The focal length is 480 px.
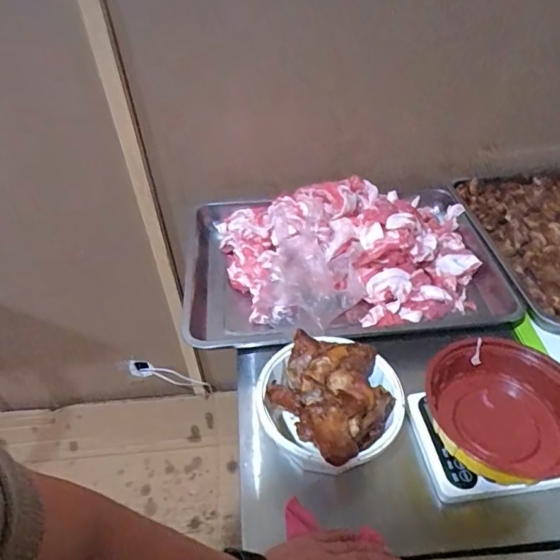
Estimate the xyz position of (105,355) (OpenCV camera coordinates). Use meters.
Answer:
(-0.495, 0.213, 1.347)

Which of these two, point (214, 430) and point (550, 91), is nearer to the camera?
point (550, 91)

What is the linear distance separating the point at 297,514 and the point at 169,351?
0.899 meters

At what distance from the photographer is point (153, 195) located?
0.829 meters

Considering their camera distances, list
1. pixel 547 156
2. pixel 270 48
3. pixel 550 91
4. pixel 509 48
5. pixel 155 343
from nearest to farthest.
pixel 270 48
pixel 509 48
pixel 550 91
pixel 547 156
pixel 155 343

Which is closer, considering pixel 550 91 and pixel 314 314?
pixel 314 314

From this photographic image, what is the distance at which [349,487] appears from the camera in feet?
1.894

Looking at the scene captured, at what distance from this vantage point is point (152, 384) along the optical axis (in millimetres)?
1399

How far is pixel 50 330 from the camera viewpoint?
1284 millimetres

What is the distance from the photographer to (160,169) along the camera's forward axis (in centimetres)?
76.1

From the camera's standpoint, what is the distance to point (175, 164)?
0.744 meters

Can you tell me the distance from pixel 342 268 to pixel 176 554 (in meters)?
0.437

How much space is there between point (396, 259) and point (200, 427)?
0.939 meters

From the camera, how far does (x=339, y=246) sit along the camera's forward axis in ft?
2.372

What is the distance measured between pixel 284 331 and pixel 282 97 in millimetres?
327

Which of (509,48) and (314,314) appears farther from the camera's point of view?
(509,48)

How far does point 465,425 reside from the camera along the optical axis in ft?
1.877

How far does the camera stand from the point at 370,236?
2.369ft

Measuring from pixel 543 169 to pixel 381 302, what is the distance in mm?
480

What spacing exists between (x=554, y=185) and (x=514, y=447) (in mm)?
572

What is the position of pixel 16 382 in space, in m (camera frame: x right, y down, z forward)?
(-0.750, 0.292, 1.356)

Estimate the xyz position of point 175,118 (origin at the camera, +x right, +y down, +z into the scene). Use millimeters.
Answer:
(-131, -204, 599)

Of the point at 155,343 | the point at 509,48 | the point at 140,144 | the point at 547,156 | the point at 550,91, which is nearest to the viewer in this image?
the point at 140,144
